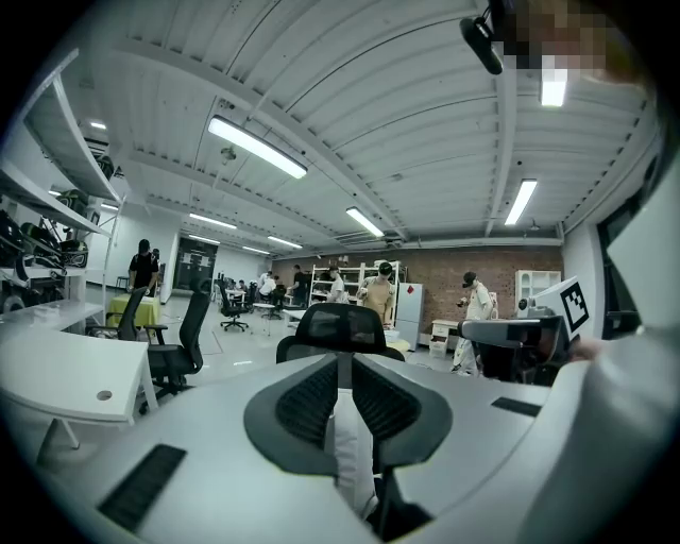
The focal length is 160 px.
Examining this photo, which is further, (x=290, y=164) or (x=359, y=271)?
(x=359, y=271)

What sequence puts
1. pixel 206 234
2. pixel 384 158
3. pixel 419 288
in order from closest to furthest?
pixel 384 158 → pixel 419 288 → pixel 206 234

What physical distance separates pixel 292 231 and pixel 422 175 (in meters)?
3.849

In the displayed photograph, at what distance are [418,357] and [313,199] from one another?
369.9 cm

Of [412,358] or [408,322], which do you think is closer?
[412,358]

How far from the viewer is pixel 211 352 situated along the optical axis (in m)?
1.921

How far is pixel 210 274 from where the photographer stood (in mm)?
4530

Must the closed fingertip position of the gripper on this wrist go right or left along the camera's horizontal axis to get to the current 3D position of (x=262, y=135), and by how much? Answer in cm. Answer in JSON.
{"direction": "left", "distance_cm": 97.9}

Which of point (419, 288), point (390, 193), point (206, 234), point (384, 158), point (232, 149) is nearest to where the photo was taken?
point (232, 149)

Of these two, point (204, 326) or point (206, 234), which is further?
point (206, 234)

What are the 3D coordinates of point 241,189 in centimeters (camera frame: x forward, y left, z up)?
(262.8, 195.6, 163.0)

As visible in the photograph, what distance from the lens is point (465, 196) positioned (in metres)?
2.107

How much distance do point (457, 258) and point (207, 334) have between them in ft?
18.106

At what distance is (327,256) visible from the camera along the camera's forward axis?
16.576 ft

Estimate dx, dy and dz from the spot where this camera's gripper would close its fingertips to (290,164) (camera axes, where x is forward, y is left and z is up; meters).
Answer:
(1.468, 0.594, 1.296)

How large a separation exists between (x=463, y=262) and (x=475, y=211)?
1165 millimetres

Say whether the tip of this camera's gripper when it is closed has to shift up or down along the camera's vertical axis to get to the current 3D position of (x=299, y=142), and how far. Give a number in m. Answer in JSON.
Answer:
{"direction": "up", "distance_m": 1.485}

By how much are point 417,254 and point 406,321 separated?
170.6cm

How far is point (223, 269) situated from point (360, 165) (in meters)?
5.028

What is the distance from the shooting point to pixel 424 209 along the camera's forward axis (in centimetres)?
279.2

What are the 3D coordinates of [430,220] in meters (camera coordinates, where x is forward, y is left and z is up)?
(3.142, -1.929, 1.145)

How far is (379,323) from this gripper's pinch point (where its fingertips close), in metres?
0.505

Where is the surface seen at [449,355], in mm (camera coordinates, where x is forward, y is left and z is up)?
(2727, -2218, -1699)

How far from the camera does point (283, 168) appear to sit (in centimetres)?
164.7

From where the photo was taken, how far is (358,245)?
457.5 centimetres

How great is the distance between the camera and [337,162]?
1.841 metres

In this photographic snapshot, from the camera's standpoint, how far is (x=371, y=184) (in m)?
2.357
